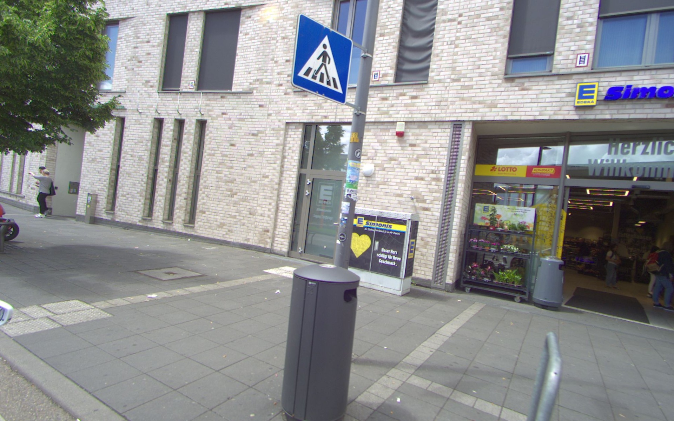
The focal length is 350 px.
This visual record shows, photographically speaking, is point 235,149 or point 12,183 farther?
point 12,183

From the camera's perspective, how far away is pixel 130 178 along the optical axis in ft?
38.8

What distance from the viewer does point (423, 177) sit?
7944 mm

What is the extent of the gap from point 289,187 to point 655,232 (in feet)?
63.3

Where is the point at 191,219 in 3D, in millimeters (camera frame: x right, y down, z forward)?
(-4739, -24, 11176)

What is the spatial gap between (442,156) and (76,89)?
8190 mm

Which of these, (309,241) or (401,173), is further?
(309,241)

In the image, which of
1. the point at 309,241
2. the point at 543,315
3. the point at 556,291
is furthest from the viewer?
the point at 309,241

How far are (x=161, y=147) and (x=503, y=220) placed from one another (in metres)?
10.5

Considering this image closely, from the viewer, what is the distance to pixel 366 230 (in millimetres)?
6999

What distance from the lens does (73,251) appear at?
7434 mm

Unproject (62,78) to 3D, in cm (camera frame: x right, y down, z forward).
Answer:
(-518, -256, 649)

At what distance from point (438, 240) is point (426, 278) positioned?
87cm

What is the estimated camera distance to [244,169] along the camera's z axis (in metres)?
10.3

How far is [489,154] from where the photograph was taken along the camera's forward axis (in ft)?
30.0

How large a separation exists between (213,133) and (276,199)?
3.04 meters

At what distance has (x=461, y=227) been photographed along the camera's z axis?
7834 millimetres

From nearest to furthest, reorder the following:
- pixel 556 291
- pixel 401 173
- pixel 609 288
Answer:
pixel 556 291 → pixel 401 173 → pixel 609 288

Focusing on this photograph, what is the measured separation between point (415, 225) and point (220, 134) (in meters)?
6.52

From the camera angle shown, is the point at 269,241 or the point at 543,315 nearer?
the point at 543,315

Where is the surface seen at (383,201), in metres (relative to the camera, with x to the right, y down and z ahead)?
(1.08, -0.43, 8.40)

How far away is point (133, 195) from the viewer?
11779 mm

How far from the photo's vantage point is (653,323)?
6833mm
